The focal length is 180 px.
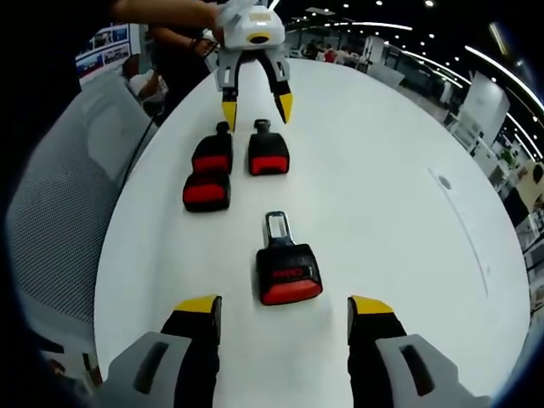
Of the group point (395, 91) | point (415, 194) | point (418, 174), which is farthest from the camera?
point (395, 91)

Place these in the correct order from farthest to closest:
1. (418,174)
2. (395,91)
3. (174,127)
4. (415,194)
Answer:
(395,91) → (174,127) → (418,174) → (415,194)

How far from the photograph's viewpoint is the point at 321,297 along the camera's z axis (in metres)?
0.147

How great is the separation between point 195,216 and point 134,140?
11.37 inches

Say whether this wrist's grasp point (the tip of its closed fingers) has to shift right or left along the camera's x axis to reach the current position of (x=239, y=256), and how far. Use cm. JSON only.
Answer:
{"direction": "left", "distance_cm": 4.0}

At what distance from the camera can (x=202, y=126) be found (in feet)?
1.020

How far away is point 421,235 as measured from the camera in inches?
7.35

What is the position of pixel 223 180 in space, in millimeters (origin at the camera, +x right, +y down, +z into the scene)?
(-58, -32, 187)

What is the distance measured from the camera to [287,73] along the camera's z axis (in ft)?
0.693

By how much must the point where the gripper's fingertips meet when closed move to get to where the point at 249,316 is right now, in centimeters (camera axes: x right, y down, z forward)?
(-2.7, 2.9, 0.9)

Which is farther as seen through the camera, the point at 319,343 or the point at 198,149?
the point at 198,149

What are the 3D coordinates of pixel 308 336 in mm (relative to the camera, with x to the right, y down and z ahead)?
(27, 107, 126)

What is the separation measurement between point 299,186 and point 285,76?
16.9cm

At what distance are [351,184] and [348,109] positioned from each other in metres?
0.307

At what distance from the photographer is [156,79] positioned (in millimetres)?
945

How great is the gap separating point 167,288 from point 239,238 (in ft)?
0.302

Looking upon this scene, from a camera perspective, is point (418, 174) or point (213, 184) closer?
point (213, 184)

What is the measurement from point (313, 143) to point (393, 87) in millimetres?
1318

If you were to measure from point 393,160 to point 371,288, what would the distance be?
0.250 metres

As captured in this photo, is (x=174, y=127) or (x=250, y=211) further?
(x=174, y=127)

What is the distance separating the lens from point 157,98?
1086 mm

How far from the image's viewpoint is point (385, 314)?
0.227ft

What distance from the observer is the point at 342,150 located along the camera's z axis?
276 millimetres

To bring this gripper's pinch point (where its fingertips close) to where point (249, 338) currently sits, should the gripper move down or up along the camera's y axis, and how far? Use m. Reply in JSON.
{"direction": "down", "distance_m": 0.046}

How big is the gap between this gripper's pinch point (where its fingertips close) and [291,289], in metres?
0.007

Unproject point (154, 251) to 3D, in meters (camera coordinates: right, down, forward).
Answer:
(-0.134, 0.044, 0.161)

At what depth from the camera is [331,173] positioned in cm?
24.1
